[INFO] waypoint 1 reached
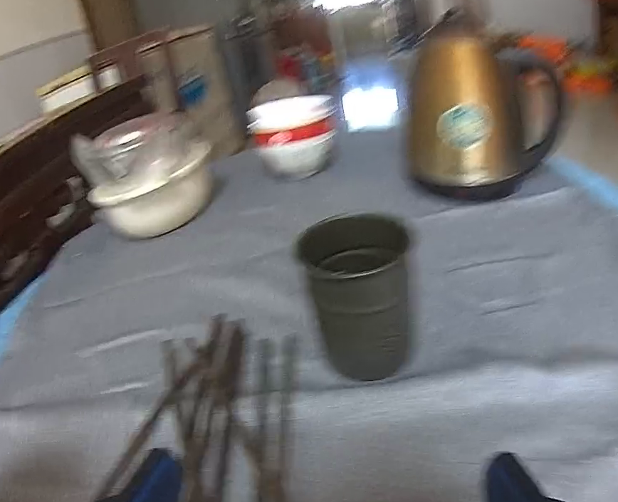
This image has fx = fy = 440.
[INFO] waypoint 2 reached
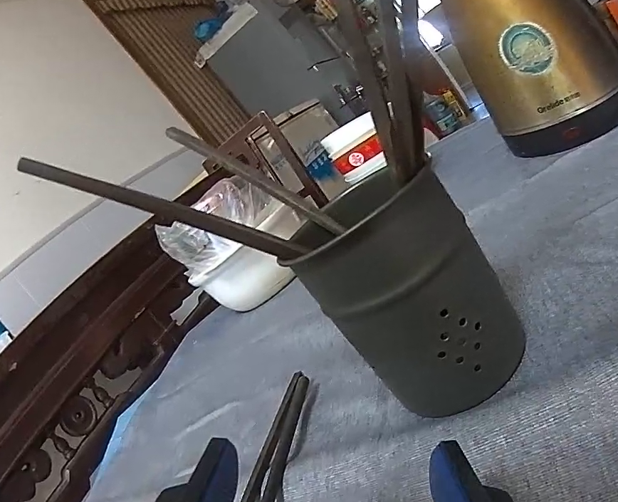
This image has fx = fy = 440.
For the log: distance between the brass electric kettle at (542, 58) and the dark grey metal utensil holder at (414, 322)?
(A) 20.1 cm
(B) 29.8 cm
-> (B)
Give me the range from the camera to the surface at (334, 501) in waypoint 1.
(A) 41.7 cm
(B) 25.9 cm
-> (B)
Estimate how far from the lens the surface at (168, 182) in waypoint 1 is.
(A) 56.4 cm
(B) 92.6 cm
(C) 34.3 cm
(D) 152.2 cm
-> (A)
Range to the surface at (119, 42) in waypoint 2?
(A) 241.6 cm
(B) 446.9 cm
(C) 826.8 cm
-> (A)
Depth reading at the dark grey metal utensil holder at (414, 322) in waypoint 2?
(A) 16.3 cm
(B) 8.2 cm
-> (A)
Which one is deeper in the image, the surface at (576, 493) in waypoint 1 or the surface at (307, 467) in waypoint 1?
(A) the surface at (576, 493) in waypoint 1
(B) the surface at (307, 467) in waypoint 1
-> (B)
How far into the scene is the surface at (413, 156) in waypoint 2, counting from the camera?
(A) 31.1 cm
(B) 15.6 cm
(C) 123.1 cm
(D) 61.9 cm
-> (B)
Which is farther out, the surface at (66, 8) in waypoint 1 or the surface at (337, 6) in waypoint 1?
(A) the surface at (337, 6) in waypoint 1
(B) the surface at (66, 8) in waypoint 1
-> (A)
